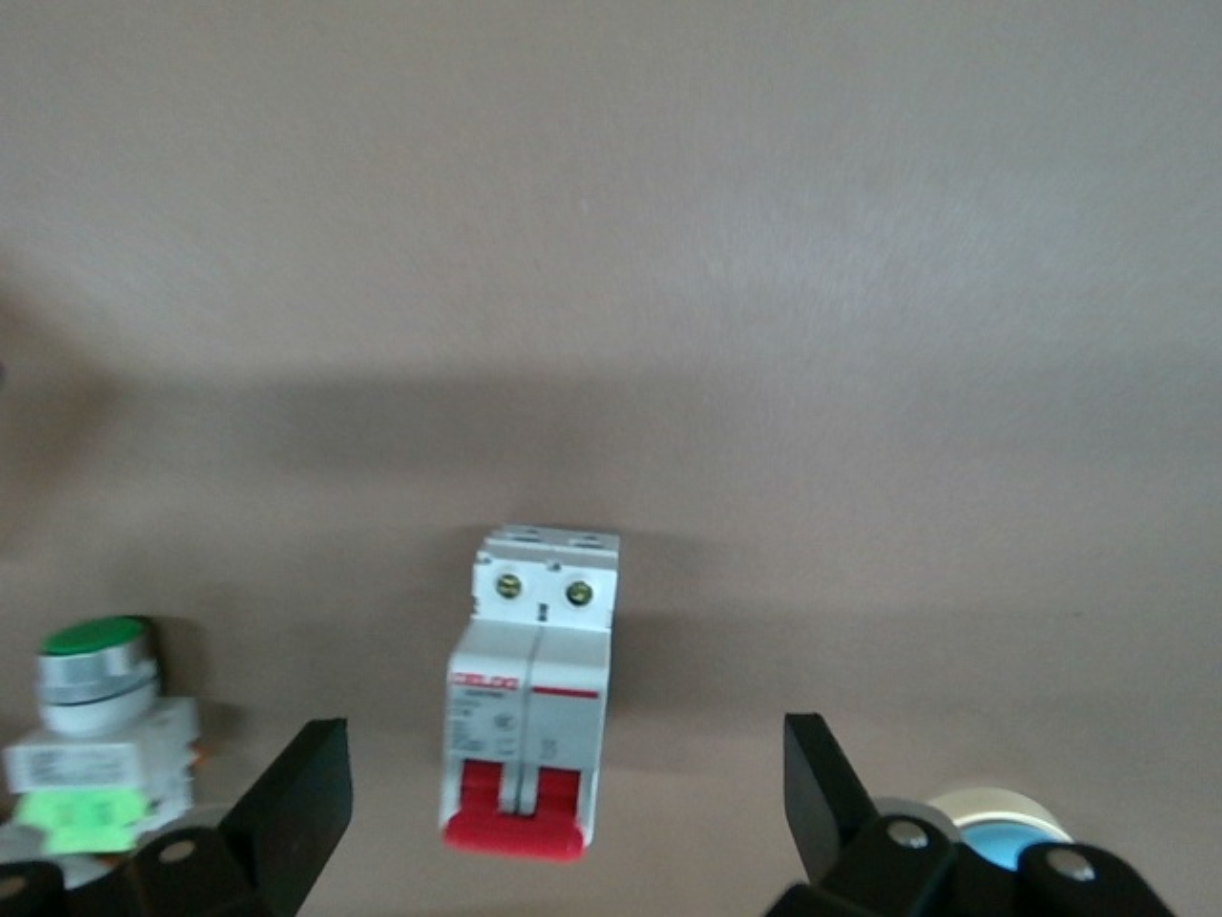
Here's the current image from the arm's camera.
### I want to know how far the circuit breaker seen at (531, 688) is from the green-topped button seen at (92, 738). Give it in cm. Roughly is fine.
About 14 centimetres.

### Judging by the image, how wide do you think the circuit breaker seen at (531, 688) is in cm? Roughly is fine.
About 4 centimetres.

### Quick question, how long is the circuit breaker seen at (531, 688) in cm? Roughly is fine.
About 9 centimetres.

